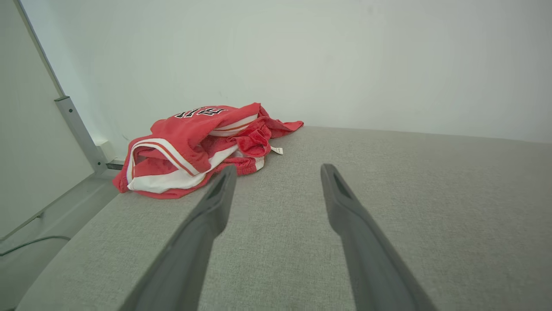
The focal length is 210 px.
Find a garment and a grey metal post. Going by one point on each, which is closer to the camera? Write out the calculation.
Garment: pixel (194, 147), depth ≈ 28.6 cm
Grey metal post: pixel (80, 129), depth ≈ 73.6 cm
Comparison: 28.6 < 73.6
Closer to the camera: garment
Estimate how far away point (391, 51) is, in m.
0.533
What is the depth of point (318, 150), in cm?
38.4
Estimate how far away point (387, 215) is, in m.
0.254
